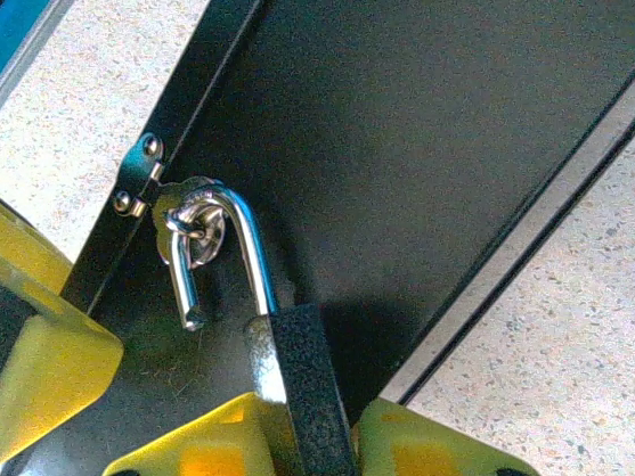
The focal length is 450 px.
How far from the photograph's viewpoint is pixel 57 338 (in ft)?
0.274

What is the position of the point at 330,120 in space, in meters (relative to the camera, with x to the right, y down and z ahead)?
(0.003, -0.027, 0.103)

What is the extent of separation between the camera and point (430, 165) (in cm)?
9.0

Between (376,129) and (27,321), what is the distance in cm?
7.8

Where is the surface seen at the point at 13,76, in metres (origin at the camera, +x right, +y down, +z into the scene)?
(-0.300, -0.159, 0.436)

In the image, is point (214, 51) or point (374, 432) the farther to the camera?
point (214, 51)

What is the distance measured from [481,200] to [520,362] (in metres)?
0.201

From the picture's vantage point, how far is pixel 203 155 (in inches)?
4.56

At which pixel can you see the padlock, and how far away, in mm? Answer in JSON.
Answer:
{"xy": [296, 364], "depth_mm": 69}

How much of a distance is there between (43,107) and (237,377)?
41.1 cm

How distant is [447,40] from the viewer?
0.094 metres

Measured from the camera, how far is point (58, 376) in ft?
0.294

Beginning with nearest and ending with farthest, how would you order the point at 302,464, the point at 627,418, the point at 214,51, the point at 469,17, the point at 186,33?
the point at 302,464 → the point at 469,17 → the point at 214,51 → the point at 627,418 → the point at 186,33

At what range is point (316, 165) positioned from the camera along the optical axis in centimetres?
10.2

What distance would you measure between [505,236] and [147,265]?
0.292ft

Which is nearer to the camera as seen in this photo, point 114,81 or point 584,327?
point 584,327

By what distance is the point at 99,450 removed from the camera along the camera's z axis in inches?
4.65

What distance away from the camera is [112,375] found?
110mm
